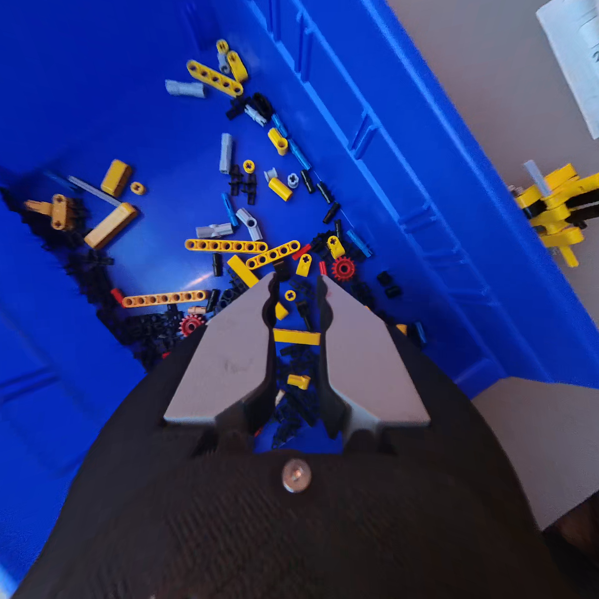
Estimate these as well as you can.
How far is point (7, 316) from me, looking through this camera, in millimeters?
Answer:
It's 130 millimeters away.
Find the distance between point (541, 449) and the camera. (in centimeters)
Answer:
I'd say 19.9 centimeters.
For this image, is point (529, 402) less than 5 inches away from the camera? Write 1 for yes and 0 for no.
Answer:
0
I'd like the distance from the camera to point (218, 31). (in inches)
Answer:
6.5 inches or so.
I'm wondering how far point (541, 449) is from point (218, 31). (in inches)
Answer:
It comes to 15.1 inches.
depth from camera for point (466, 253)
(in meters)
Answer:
That's 0.108 meters.
